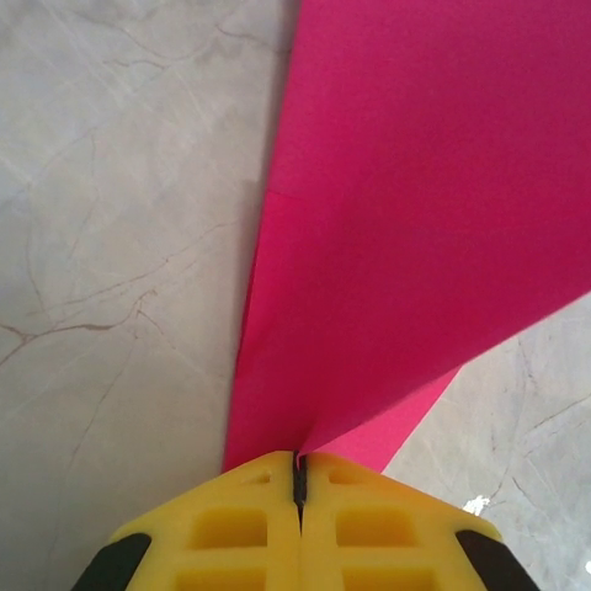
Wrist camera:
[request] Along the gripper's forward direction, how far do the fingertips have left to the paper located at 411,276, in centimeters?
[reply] 2.7 centimeters
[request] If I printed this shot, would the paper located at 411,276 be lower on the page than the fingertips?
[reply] no
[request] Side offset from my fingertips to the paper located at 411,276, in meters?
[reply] 0.024 meters to the right
